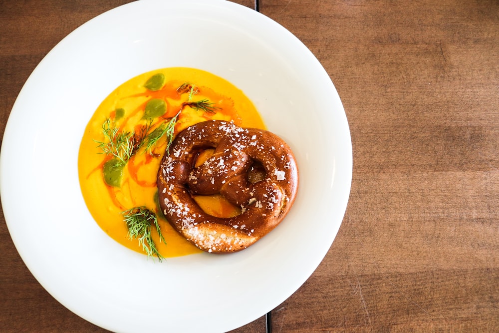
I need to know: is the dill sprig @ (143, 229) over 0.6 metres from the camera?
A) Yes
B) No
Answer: B
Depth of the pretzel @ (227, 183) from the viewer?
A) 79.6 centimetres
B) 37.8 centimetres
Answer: B
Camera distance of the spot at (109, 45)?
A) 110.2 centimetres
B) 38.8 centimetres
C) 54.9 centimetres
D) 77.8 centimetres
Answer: B
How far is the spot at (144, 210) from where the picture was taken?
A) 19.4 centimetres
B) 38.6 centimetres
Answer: B
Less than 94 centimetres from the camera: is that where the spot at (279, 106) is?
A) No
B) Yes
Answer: B
